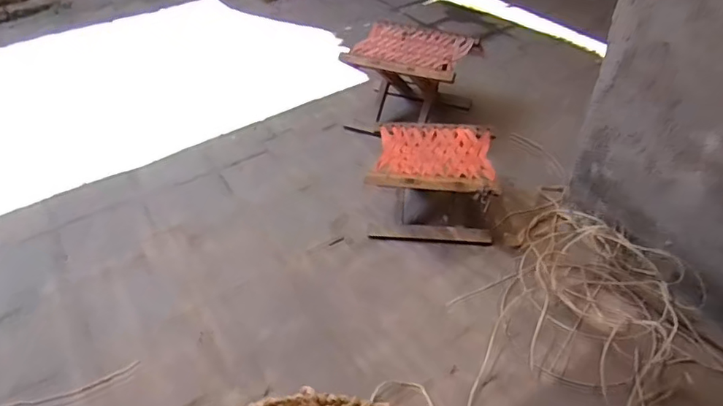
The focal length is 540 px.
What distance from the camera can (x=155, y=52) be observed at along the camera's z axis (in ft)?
7.544

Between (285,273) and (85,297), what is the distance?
0.424 meters

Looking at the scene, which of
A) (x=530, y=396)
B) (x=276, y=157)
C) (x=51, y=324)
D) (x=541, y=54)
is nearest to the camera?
(x=530, y=396)

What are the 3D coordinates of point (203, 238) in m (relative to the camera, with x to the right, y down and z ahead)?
(-0.373, 0.084, 1.275)

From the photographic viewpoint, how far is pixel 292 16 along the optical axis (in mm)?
2454

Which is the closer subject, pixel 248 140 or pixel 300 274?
pixel 300 274

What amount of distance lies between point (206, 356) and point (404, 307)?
1.330 ft

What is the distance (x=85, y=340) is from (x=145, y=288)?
15.0cm

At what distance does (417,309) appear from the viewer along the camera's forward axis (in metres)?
1.124

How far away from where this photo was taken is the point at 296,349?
1049 mm

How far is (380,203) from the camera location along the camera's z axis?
51.98 inches

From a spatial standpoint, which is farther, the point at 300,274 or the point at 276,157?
the point at 276,157

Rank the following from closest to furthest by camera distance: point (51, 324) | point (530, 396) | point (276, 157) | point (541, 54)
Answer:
1. point (530, 396)
2. point (51, 324)
3. point (276, 157)
4. point (541, 54)

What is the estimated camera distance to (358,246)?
1277 mm

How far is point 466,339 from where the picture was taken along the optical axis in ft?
3.470

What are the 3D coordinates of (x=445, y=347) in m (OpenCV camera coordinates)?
(0.163, 0.282, 1.051)

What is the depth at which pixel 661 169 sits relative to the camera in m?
1.054

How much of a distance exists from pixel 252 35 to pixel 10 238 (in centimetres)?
135.3

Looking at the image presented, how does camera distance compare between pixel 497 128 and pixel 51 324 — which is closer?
pixel 51 324

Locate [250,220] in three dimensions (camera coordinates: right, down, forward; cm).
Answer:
(-28.5, 4.4, 139.1)

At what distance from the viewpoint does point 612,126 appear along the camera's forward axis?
3.612 ft

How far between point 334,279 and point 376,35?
78.0 centimetres

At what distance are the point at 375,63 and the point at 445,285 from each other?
641mm
